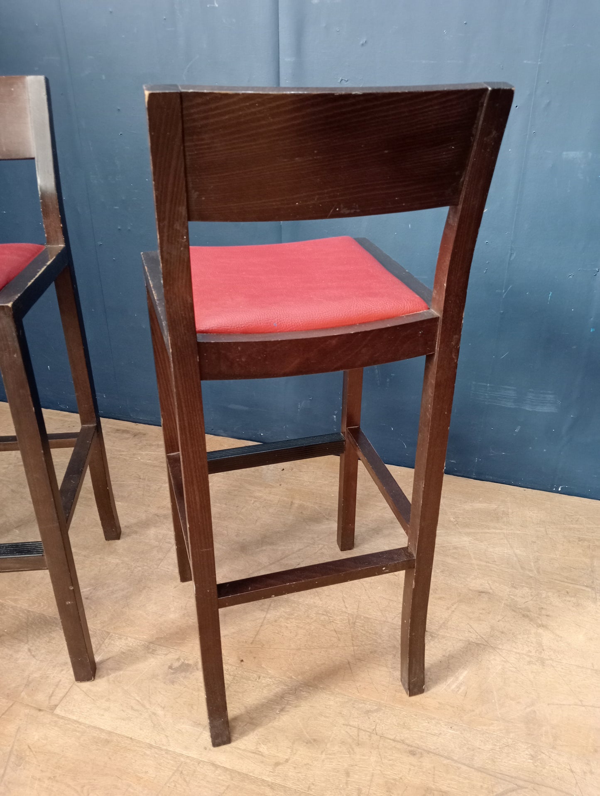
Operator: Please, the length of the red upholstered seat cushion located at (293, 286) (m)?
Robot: 0.36 m
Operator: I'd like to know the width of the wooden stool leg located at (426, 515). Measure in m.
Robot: 0.04 m
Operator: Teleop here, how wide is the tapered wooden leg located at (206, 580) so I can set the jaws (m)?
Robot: 0.03 m
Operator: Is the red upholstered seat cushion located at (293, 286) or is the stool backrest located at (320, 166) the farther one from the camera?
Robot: the red upholstered seat cushion
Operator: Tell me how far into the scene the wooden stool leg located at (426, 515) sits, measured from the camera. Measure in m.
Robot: 1.50 m
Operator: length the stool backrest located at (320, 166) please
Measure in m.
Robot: 0.44 m
